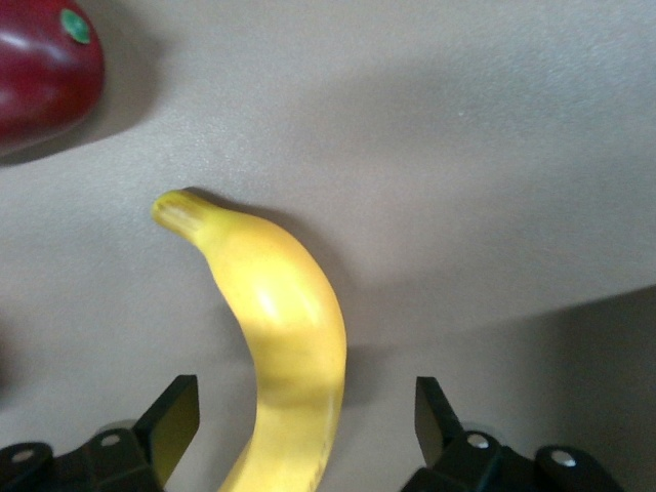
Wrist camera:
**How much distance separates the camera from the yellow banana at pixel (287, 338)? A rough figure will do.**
Approximately 0.15 metres

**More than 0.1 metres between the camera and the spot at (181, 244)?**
Yes

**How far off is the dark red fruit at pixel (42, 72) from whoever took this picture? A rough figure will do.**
Approximately 0.12 metres

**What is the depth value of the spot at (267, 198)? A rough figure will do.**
Approximately 0.17 metres

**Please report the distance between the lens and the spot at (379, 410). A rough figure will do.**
Approximately 0.20 metres

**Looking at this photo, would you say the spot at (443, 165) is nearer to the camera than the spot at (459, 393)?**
Yes

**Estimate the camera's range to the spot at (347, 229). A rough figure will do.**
Approximately 0.17 metres

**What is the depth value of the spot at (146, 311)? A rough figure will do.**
Approximately 0.19 metres

